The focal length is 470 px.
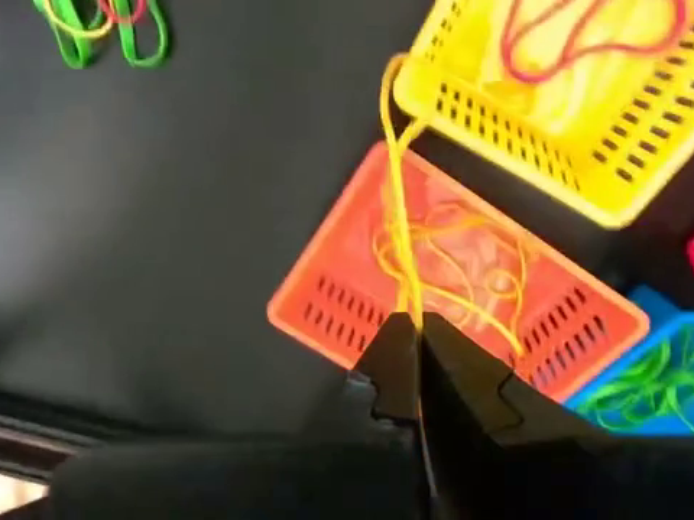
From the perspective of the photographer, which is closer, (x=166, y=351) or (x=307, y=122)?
(x=307, y=122)

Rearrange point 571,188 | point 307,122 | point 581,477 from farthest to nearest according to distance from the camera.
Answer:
point 307,122
point 571,188
point 581,477

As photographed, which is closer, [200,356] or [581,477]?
[581,477]

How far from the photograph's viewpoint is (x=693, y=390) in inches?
10.80

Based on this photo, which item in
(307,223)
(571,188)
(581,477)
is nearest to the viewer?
(581,477)

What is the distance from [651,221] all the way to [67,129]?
33.2cm

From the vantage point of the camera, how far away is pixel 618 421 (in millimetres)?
293

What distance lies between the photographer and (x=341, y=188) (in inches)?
10.42

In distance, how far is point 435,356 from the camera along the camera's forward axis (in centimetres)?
8.1

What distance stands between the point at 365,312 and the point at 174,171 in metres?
0.139

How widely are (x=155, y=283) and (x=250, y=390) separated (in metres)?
0.100

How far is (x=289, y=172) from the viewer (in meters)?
0.266

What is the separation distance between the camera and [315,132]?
0.253 meters

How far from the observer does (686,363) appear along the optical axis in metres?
0.265

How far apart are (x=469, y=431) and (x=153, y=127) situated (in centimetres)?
25.7

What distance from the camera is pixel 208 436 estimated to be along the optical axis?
0.366 meters

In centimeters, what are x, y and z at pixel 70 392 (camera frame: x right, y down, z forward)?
(-21.4, 10.2, 36.9)

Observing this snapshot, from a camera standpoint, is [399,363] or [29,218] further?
[29,218]

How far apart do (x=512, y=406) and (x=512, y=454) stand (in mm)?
13

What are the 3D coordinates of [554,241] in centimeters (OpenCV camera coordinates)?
(11.7, -1.0, 25.9)

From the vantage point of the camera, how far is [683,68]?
191mm

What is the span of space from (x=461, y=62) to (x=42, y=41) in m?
0.222

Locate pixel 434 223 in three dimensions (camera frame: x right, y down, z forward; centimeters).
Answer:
(4.9, -2.1, 26.1)
